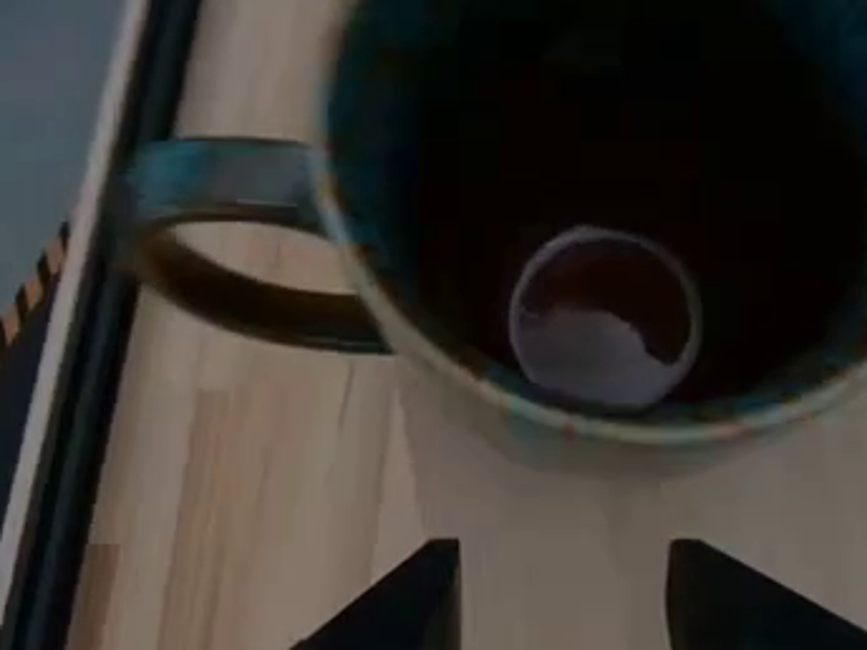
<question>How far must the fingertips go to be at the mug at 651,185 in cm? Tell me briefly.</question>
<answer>The mug at 651,185 sits 13 centimeters from the gripper's fingertips.</answer>
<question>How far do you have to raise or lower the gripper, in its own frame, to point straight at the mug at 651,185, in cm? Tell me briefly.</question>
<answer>Shift 5 centimeters up.</answer>
